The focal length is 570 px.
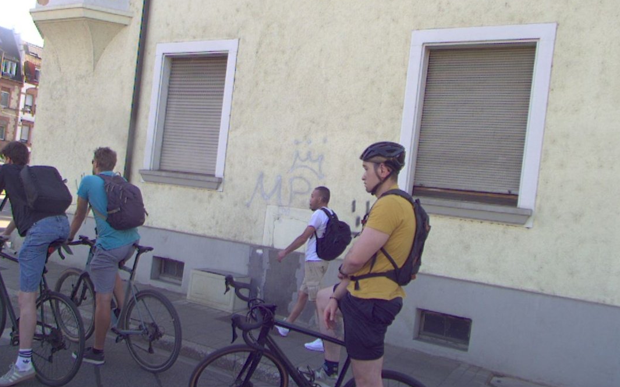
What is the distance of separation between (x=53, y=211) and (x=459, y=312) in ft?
14.5

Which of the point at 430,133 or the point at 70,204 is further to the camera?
the point at 430,133

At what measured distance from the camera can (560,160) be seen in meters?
6.25

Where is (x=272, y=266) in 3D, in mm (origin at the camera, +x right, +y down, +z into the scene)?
(-507, 929, 7526)

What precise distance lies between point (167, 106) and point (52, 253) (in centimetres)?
483

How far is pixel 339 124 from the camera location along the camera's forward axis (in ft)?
24.1

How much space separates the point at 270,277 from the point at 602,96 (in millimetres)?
4223

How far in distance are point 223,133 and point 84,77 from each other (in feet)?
10.1

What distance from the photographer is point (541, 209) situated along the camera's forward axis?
631cm

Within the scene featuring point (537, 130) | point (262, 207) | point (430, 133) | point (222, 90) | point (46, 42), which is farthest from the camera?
point (46, 42)

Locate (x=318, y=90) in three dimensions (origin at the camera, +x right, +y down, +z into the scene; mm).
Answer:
(100, -1276, 7502)

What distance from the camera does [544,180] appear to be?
20.7 feet

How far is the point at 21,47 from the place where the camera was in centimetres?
6515

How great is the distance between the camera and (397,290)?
332cm

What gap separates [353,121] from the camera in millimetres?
7266

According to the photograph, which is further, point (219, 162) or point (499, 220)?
point (219, 162)

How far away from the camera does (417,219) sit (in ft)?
10.8

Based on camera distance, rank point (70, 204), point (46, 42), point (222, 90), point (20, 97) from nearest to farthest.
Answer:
1. point (70, 204)
2. point (222, 90)
3. point (46, 42)
4. point (20, 97)

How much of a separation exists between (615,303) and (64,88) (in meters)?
8.64

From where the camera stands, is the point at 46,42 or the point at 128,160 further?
the point at 46,42

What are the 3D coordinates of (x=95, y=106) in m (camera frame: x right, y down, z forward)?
(-3.57, -1.41, 9.33)

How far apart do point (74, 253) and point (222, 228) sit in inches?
140

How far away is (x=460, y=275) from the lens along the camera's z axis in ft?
21.6
